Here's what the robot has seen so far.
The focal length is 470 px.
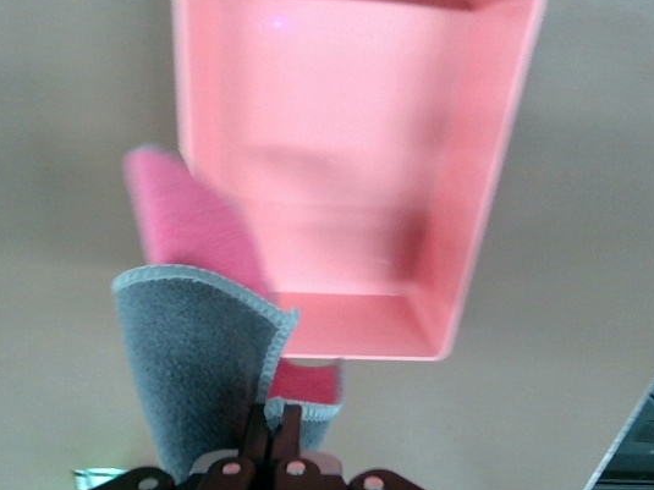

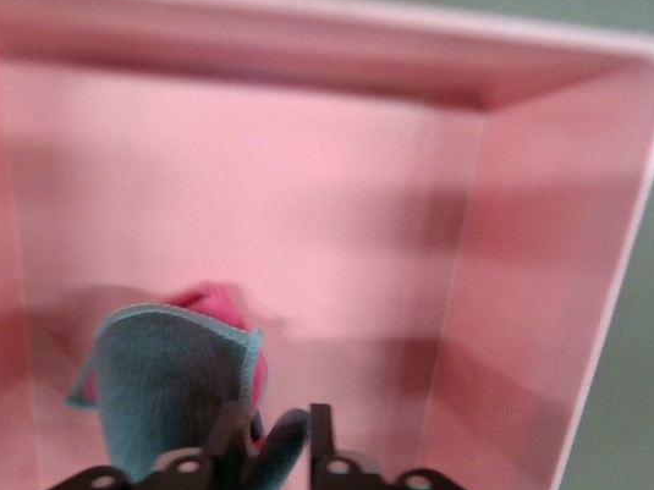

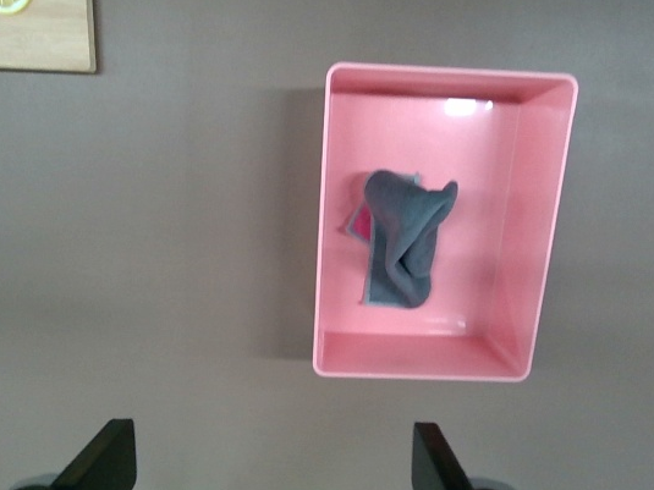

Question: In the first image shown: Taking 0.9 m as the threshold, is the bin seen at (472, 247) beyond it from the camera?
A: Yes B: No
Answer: B

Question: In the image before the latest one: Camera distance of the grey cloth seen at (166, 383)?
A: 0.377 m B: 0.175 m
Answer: B

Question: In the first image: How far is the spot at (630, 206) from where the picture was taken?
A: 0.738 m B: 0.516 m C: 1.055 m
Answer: B

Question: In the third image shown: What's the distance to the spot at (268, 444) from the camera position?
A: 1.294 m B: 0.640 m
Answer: B

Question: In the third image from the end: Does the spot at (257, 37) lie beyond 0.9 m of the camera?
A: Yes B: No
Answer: B

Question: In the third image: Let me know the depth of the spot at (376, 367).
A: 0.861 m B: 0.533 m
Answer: B

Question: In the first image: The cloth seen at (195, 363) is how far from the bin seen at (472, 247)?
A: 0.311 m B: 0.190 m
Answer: A

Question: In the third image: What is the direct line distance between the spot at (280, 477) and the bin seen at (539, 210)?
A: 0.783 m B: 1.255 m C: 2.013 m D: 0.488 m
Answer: D

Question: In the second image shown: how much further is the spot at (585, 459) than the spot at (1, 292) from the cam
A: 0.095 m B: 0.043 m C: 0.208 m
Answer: A

